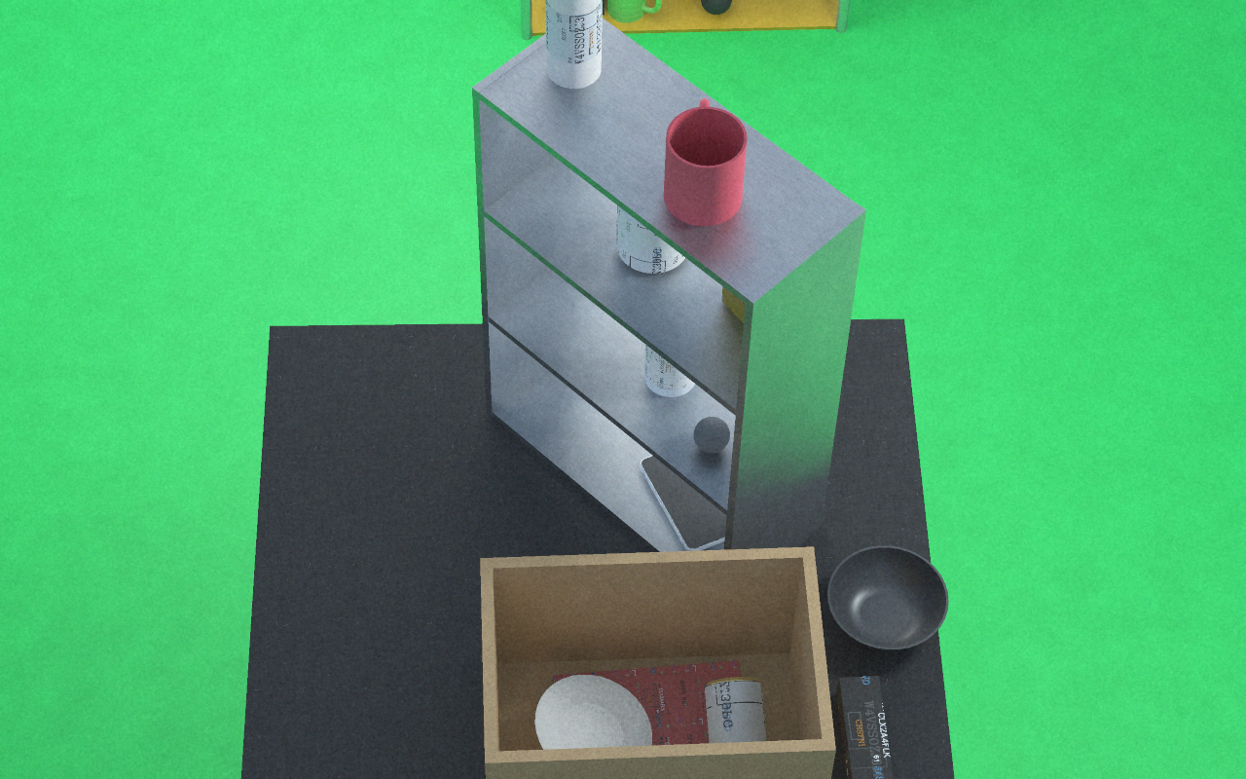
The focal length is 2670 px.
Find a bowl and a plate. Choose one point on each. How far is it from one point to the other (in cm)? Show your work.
Bowl: at (888, 598), depth ≈ 326.0 cm
Plate: at (590, 715), depth ≈ 311.5 cm
Gap across the image ≈ 38.2 cm
Depth gap = 326.0 − 311.5 = 14.5 cm
Straight-line distance = √(gap across the image² + depth gap²) = √(38.2² + 14.5²) = 40.9 cm
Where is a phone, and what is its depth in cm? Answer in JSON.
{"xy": [684, 507], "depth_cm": 331.4}
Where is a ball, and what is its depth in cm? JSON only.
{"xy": [712, 434], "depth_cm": 309.6}
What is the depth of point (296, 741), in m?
3.138
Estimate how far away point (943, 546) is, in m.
4.184
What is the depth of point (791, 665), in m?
3.198
